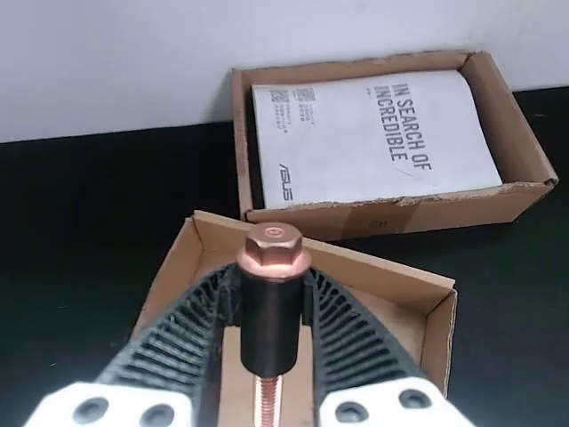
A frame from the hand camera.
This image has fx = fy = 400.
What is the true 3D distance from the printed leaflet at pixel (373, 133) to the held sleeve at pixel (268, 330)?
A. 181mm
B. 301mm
A
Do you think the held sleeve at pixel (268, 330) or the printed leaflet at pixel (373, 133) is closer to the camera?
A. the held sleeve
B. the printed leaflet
A
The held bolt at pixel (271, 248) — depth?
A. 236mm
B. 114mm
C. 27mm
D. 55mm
B
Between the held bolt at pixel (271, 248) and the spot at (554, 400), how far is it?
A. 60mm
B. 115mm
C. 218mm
C
